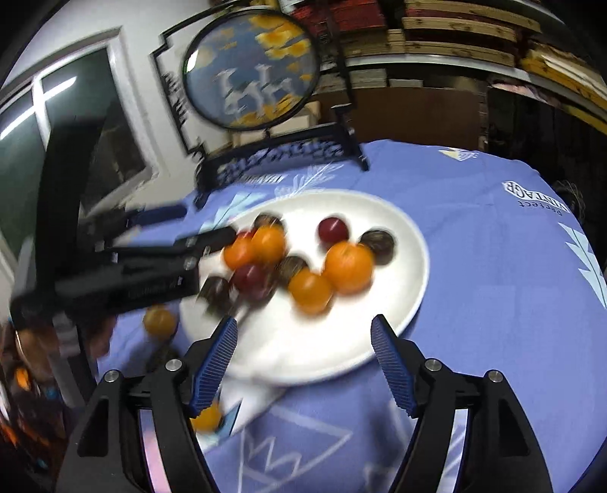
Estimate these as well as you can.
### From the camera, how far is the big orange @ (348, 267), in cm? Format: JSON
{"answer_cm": 19.4}

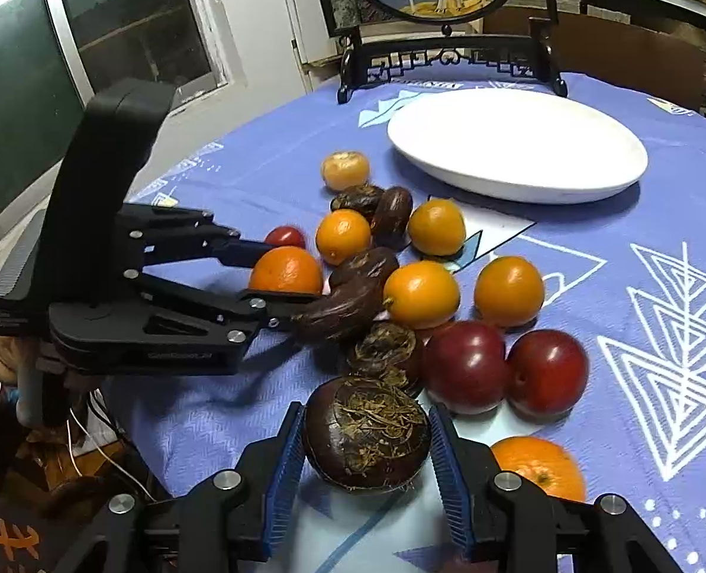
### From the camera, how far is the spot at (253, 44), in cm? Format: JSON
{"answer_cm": 122.3}

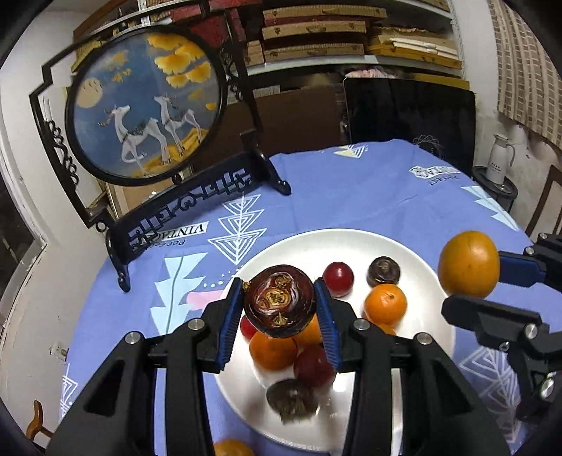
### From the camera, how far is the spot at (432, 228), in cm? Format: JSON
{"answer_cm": 28.1}

